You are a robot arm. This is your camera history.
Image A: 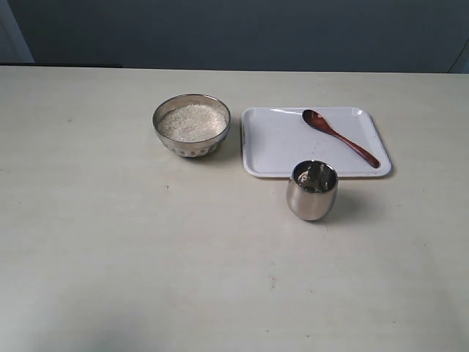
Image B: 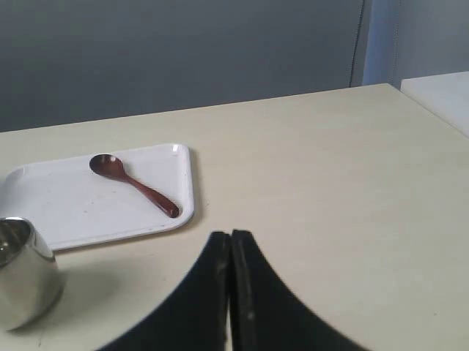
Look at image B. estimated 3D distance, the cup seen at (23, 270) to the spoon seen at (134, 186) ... 19.3 centimeters
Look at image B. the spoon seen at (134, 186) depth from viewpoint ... 46.7 centimeters
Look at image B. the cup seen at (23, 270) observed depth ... 28.5 centimeters
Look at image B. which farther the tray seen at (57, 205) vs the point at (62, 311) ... the tray seen at (57, 205)
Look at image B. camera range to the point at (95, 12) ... 79.4 centimeters
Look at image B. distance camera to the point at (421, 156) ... 47.6 centimeters
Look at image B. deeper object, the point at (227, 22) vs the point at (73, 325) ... the point at (227, 22)
